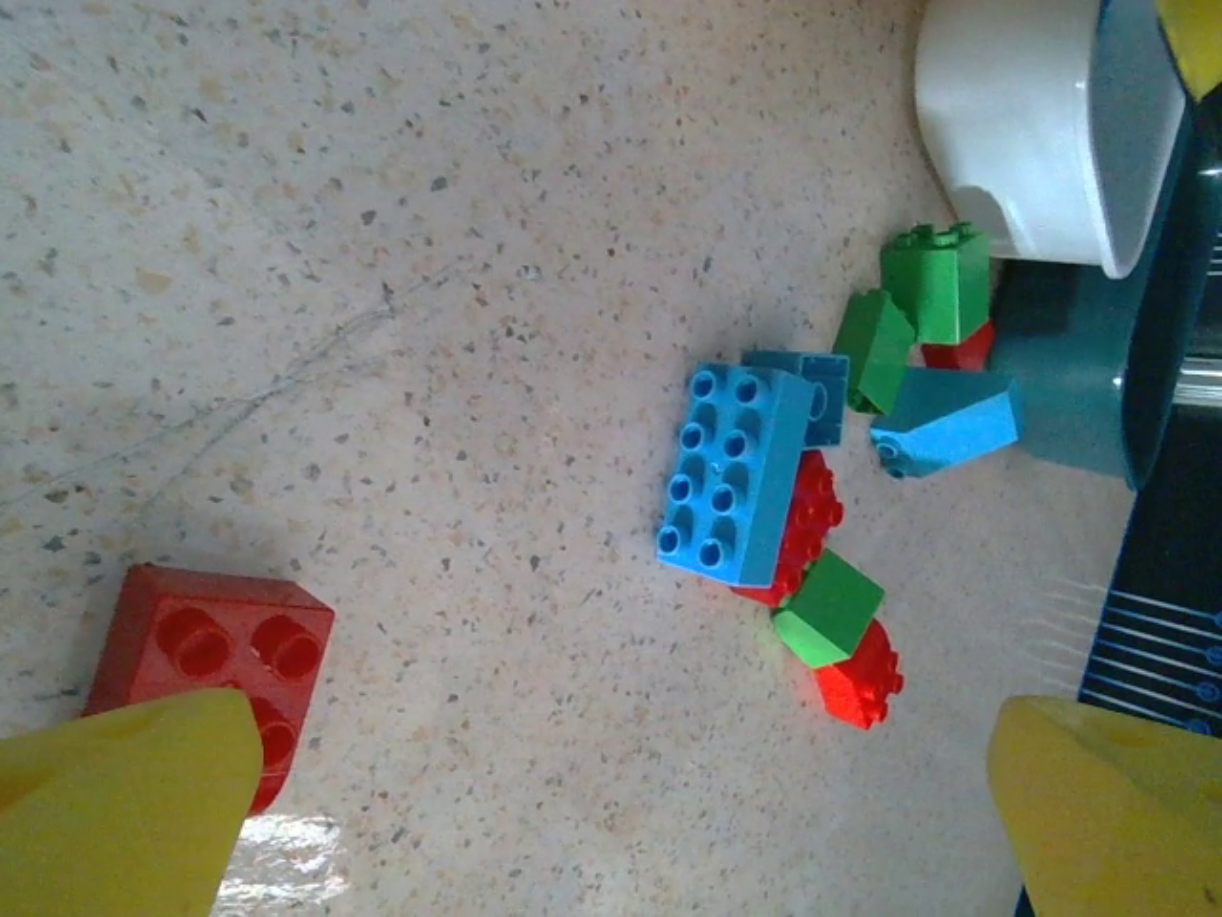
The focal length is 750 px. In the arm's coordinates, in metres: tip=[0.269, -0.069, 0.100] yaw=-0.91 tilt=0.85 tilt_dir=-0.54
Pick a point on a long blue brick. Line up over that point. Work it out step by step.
Long blue brick: at (737, 474)
Where the gripper would land: (309, 561)
Error right in the picture: about 0.116 m
Error up in the picture: about 0.004 m
Picture right, in the arm's axes = (cos(yaw), sin(yaw)) = (cos(-0.91), sin(-0.91)) = (0.614, -0.790)
Picture up, in the arm's axes = (-sin(yaw), cos(yaw)) = (0.790, 0.614)
Move = error right * picture right + error up * picture up = 0.116 * (0.614, -0.790) + 0.004 * (0.790, 0.614) = (0.074, -0.089) m
New position = tip + move = (0.269, -0.069) + (0.074, -0.089) = (0.343, -0.158) m
Distance to move = sqrt(0.074^2 + (-0.089)^2) = 0.116 m
Already lined up (within 0.02 m)? 0.116 >= 0.02, so no
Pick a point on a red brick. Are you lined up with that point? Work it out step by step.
Red brick: at (201, 654)
Where the gripper would land: (309, 561)
Error right in the picture: about -0.028 m
Error up in the picture: about -0.005 m
Picture right, in the arm's axes = (cos(yaw), sin(yaw)) = (cos(-0.91), sin(-0.91)) = (0.614, -0.790)
Picture up, in the arm's axes = (-sin(yaw), cos(yaw)) = (0.790, 0.614)
Move = error right * picture right + error up * picture up = -0.028 * (0.614, -0.790) + (-0.005) * (0.790, 0.614) = (-0.021, 0.019) m
New position = tip + move = (0.269, -0.069) + (-0.021, 0.019) = (0.248, -0.050) m
Distance to move = sqrt((-0.021)^2 + 0.019^2) = 0.028 m
Lined up (within 0.02 m)? 0.028 >= 0.02, so no
